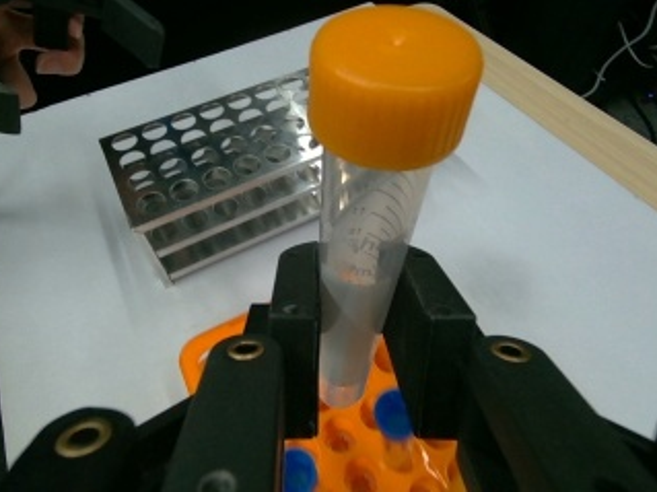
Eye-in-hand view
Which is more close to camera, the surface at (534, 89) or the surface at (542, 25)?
the surface at (534, 89)
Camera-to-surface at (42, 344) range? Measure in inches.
12.2 inches
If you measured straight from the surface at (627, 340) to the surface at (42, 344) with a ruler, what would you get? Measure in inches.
16.0 inches
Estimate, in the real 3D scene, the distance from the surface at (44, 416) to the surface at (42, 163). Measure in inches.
9.9 inches
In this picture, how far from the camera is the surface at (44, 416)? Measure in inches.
11.0 inches
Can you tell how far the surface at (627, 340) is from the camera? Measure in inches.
12.2 inches
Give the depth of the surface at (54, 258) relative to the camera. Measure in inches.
13.9 inches
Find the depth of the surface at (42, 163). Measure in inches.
16.4 inches
